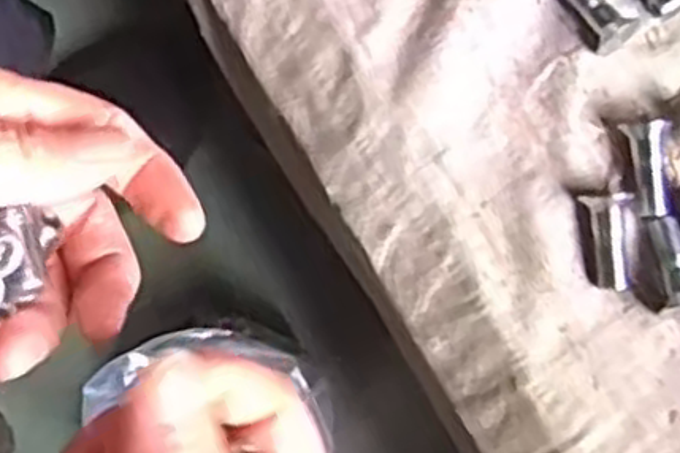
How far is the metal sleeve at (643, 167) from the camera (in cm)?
37.5
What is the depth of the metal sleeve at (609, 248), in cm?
36.7
